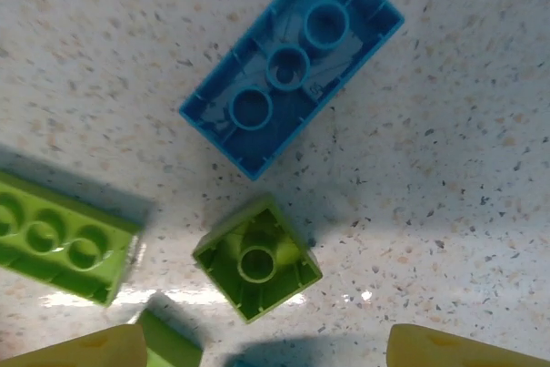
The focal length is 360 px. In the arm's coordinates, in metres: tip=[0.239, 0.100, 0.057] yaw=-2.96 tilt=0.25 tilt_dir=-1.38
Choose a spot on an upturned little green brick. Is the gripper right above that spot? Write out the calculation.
Upturned little green brick: at (256, 258)
Going straight down, the gripper lands at: (265, 290)
Error right in the picture ≈ -0.003 m
Error up in the picture ≈ 0.011 m
Picture right, in the arm's axes = (cos(yaw), sin(yaw)) = (cos(-2.96), sin(-2.96)) = (-0.984, -0.181)
Picture up, in the arm's axes = (-sin(yaw), cos(yaw)) = (0.181, -0.984)
Move = error right · picture right + error up · picture up = -0.003 · (-0.984, -0.181) + 0.011 · (0.181, -0.984) = (0.005, -0.010) m
Target = tip + move = (0.239, 0.100) + (0.005, -0.010) = (0.244, 0.090) m
Length of the move = √(0.005² + (-0.010)²) = 0.011 m
Lined up (within 0.02 m)? 0.011 < 0.02, so yes
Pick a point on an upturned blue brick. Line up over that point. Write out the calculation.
Upturned blue brick: at (290, 74)
Going straight down, the gripper lands at: (265, 290)
Error right in the picture ≈ 0.009 m
Error up in the picture ≈ 0.073 m
Picture right, in the arm's axes = (cos(yaw), sin(yaw)) = (cos(-2.96), sin(-2.96)) = (-0.984, -0.181)
Picture up, in the arm's axes = (-sin(yaw), cos(yaw)) = (0.181, -0.984)
Move = error right · picture right + error up · picture up = 0.009 · (-0.984, -0.181) + 0.073 · (0.181, -0.984) = (0.004, -0.073) m
Target = tip + move = (0.239, 0.100) + (0.004, -0.073) = (0.243, 0.027) m
Length of the move = √(0.004² + (-0.073)²) = 0.073 m
Lined up before the move (within 0.02 m)? 0.073 ≥ 0.02, so no
